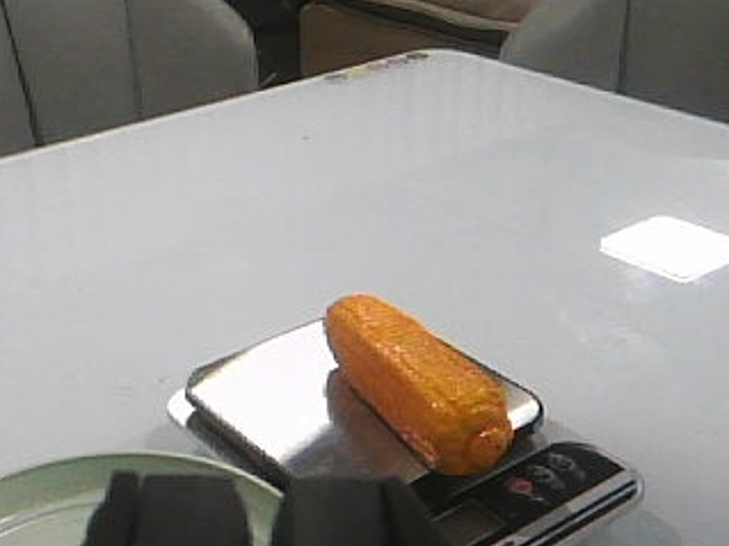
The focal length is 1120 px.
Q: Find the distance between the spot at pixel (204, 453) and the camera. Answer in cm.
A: ~57.2cm
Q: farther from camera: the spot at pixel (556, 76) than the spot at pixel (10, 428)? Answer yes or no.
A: yes
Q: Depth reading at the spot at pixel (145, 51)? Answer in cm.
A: ~127.6cm
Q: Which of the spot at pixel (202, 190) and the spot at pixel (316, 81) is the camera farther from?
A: the spot at pixel (316, 81)
